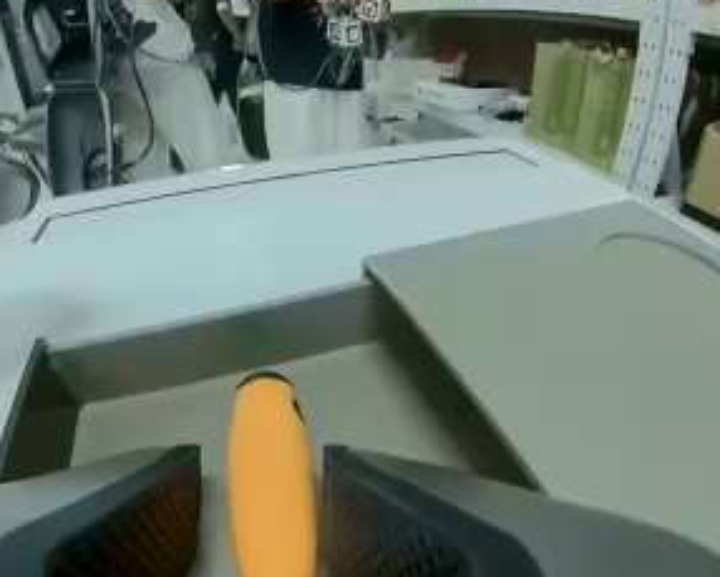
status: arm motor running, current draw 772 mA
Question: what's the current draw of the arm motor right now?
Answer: the arm motor is drawing 772 mA.

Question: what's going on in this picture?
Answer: a gripper's two dark jaws are on either side of an orange handle over a shallow grey box on a white table, with shelves and clutter behind.

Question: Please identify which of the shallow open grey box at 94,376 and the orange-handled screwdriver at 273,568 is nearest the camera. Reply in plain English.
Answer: In the depth comparison of the shallow open grey box at 94,376 and the orange-handled screwdriver at 273,568, the closer one is the orange-handled screwdriver.

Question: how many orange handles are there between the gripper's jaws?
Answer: there's just one orange handle.

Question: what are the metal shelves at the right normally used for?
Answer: they're normally used for storing things and keeping them off the floor.

